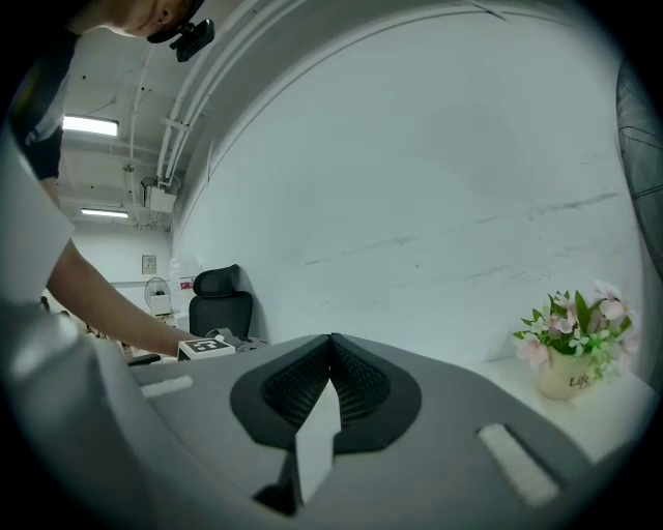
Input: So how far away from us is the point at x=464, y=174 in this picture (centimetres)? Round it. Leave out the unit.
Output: 26
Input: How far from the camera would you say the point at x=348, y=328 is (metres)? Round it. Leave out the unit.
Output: 0.41
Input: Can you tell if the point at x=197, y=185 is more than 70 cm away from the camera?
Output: Yes
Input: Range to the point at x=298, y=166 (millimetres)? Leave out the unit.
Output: 521
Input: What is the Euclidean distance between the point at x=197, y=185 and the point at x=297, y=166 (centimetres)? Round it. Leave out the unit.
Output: 205
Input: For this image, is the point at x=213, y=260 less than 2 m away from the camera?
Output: Yes
